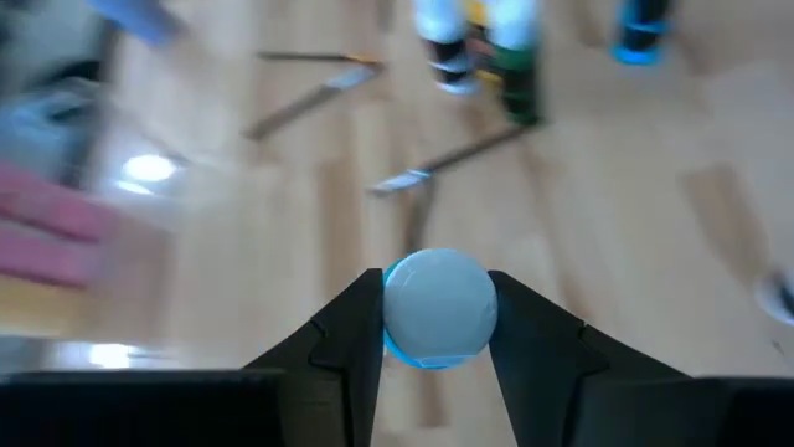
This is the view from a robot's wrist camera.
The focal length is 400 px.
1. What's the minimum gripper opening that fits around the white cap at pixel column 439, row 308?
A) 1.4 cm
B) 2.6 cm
B
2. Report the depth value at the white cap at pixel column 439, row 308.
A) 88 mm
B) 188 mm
A
